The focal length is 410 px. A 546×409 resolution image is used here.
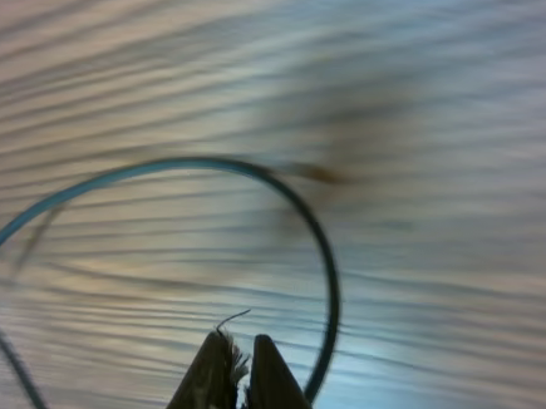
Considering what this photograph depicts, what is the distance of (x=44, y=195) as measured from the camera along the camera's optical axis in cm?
18.0

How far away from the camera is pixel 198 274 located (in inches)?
6.87

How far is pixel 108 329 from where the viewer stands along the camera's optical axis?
19.1 cm

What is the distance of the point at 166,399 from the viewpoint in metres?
0.194

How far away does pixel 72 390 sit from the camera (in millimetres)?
205

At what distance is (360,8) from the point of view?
139 millimetres

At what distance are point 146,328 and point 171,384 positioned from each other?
0.031m

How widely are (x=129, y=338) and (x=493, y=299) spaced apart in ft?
0.512

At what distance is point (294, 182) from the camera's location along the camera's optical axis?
15.7 cm

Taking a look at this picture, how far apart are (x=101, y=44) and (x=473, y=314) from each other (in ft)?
0.585

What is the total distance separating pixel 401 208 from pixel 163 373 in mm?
132

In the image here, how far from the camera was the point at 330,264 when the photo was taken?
0.162m

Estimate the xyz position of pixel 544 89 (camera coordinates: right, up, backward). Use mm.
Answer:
(87, 37, -135)

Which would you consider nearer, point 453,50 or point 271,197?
point 453,50

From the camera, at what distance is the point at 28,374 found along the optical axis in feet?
0.683

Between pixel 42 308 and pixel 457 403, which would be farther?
pixel 42 308

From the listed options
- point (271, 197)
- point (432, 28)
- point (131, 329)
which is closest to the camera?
point (432, 28)

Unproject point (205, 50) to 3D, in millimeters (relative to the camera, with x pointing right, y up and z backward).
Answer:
(-26, 58, -152)

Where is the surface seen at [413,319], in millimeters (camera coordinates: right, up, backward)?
(54, -45, -161)

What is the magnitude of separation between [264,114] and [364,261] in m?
0.068

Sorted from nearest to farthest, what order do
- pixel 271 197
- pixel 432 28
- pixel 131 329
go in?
pixel 432 28
pixel 271 197
pixel 131 329

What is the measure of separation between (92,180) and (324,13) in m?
0.116

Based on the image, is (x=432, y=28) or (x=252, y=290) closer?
(x=432, y=28)
